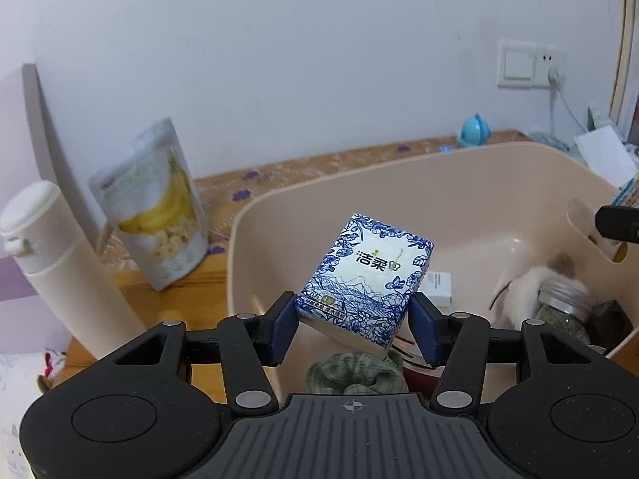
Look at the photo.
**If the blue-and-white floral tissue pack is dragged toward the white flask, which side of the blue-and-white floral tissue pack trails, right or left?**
Right.

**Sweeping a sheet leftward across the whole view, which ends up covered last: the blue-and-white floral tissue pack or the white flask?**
The white flask.

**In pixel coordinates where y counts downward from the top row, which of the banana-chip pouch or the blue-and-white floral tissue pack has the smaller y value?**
The banana-chip pouch.

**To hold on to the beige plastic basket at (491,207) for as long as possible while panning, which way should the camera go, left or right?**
Right.

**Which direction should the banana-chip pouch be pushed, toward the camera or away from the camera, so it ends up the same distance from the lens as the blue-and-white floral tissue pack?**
Toward the camera.

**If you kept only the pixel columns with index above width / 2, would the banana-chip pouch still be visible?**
No.

